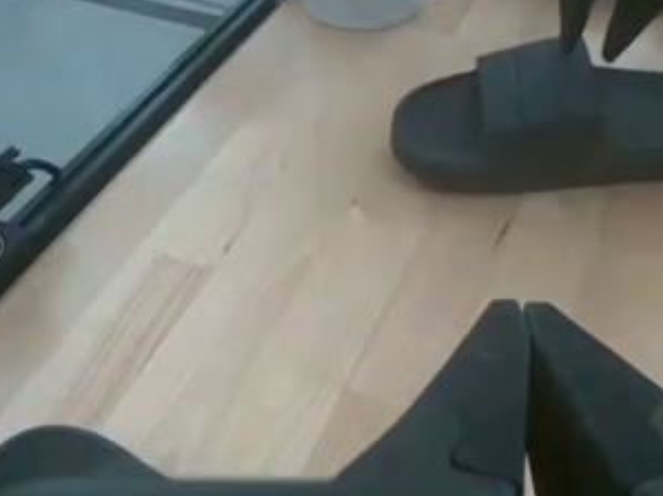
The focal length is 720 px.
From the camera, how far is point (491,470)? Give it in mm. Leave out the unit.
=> 61
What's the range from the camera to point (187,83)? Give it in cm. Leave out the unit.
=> 51.5
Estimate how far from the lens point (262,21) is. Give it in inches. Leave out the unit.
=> 22.5
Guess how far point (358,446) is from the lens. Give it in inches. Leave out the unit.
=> 13.1
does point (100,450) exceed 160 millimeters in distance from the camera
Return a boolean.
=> True
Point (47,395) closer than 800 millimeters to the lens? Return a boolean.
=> True
